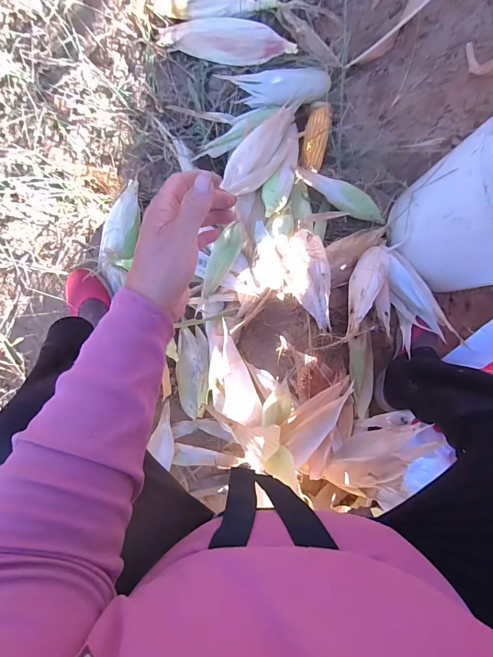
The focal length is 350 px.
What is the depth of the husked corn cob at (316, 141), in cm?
78.0
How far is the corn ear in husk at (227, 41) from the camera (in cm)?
71.5
